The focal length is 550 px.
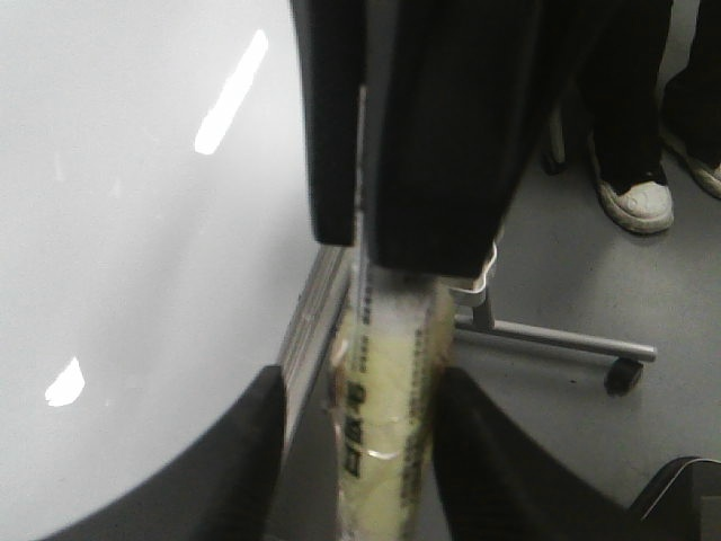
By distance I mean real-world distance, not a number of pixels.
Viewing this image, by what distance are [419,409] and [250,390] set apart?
0.03m

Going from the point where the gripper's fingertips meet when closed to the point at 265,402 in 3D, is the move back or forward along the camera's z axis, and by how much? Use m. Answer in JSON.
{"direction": "back", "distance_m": 0.022}

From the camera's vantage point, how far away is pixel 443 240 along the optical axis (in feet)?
0.29

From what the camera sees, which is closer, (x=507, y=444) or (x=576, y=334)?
(x=507, y=444)

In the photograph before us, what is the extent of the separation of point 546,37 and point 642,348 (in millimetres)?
1044

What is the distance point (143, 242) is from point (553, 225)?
3.753 ft

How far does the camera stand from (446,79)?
0.08 metres

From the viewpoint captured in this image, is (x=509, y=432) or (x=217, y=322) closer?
(x=509, y=432)

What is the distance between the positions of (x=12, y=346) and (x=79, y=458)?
0.138 feet

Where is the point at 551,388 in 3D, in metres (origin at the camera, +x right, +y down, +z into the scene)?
(0.363, 0.267, 1.065)

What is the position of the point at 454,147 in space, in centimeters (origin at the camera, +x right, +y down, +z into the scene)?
(1.4, -1.5, 8.4)

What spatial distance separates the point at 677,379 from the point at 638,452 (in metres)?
0.16

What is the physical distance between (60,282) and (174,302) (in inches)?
1.51

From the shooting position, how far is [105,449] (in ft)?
0.62

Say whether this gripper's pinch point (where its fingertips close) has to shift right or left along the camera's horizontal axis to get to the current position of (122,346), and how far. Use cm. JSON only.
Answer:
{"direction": "left", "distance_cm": 8.4}

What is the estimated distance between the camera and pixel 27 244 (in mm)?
189

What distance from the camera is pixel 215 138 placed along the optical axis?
23.3 centimetres

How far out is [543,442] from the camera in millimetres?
1020

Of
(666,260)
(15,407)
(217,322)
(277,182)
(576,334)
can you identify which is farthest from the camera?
(666,260)

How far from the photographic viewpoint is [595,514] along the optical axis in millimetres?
67

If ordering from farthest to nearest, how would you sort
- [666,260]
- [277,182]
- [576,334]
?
1. [666,260]
2. [576,334]
3. [277,182]

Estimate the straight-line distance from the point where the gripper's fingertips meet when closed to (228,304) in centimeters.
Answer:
11.8

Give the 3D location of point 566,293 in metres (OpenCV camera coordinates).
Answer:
(0.423, 0.094, 1.151)

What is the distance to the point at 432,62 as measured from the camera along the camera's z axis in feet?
0.26

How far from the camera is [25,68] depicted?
0.20 metres

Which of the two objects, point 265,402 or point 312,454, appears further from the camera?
point 312,454

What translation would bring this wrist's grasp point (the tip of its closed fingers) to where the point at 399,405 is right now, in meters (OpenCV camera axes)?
(0.007, -0.004, -0.014)
